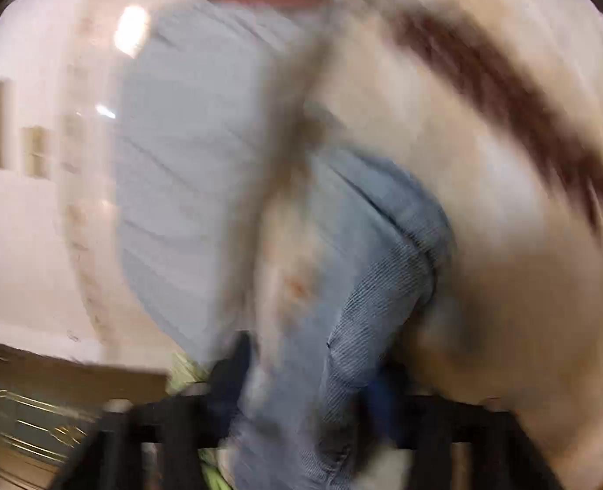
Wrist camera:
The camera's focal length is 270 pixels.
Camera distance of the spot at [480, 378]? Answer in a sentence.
Measured from the camera, the spot at [480, 378] is 8.4 cm away.
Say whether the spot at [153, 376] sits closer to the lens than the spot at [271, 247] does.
No.
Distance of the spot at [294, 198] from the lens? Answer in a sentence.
The camera sees the spot at [294, 198] at a depth of 29.3 cm.
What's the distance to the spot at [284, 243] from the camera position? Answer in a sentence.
The depth of the spot at [284, 243] is 31.2 cm.
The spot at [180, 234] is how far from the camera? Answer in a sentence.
From the lens, the spot at [180, 234] is about 33.7 cm away.
